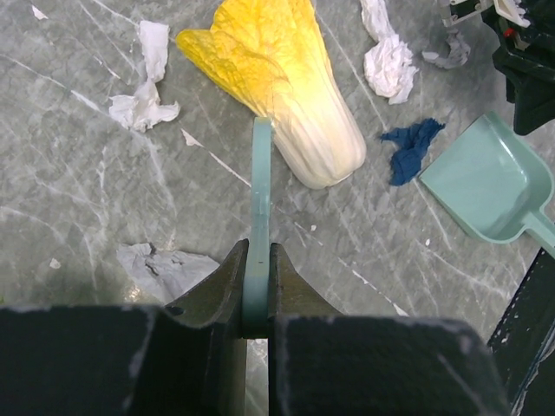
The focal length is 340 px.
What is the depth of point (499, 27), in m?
0.315
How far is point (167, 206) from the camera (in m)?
0.345
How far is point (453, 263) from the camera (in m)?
0.405
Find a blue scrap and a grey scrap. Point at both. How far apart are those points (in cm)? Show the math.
Blue scrap: pixel (413, 139), depth ≈ 40.5 cm
Grey scrap: pixel (166, 275), depth ≈ 33.6 cm
Offset across the image ≈ 31.1 cm
Depth offset = 40.5 − 33.6 = 6.9 cm
Straight-line distance = √(offset across the image² + depth offset²) = √(31.1² + 6.9²) = 31.9 cm
